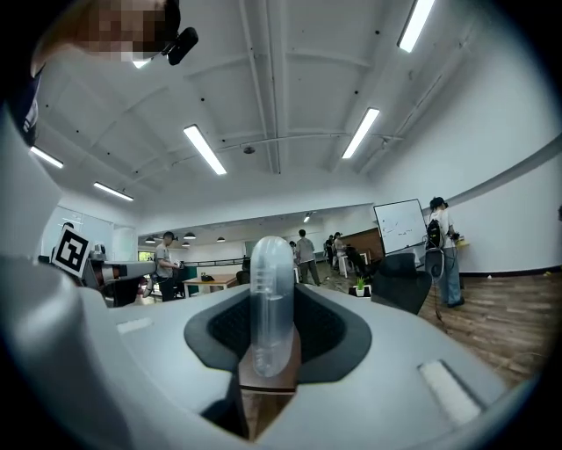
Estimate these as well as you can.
- Is pixel (281, 180) or pixel (205, 242) the nearer one?
= pixel (281, 180)
- Give me the range from the camera to pixel (269, 163). Use metres. No need to be exact. Just the number.
= 3.4
- Which one is less deep in the scene, pixel (397, 186) or pixel (250, 177)?
= pixel (397, 186)
- How far into the scene is pixel (190, 131), counting from the camera? Use metres. No need to be exact. Just the number.
= 1.3
- Could you tell me how far apart pixel (281, 180) and pixel (323, 174) really are? Use metres. No need to be exact. Just the number.
= 1.3
- If I drew a straight line from pixel (397, 186) to pixel (205, 242), how long would it be? Use metres. No need to be exact. Just the number.
= 7.3
